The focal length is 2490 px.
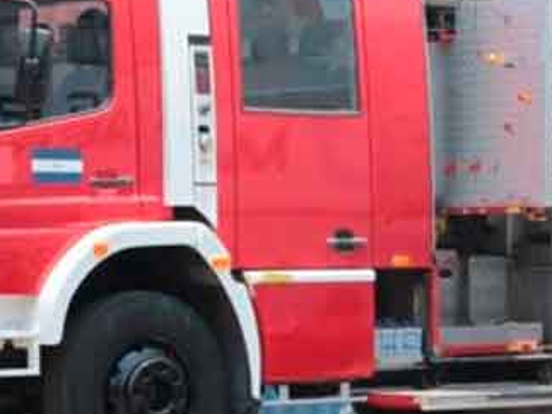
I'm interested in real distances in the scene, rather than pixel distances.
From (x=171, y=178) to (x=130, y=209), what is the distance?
0.85ft

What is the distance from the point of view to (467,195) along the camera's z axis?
510 inches

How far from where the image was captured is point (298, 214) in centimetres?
1218

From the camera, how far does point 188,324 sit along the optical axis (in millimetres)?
11723

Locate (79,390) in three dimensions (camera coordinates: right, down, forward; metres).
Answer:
(-0.89, 0.84, 11.34)

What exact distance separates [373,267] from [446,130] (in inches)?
39.2

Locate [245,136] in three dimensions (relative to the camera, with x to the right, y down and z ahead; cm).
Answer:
(-15, -34, 1203)

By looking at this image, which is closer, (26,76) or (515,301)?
(26,76)

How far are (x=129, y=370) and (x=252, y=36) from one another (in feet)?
5.84

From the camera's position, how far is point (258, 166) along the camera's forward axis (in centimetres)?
1207

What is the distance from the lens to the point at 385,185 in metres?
12.5

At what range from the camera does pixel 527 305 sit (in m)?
13.3

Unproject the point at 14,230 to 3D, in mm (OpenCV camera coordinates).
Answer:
(-1179, 105, 11288)

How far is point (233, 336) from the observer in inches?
471

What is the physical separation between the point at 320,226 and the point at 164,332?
3.56ft

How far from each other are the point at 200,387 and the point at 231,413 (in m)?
0.30

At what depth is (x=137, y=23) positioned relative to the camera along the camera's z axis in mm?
11721

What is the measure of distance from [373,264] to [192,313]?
1.14 m

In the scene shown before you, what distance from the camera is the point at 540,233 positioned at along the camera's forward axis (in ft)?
43.4
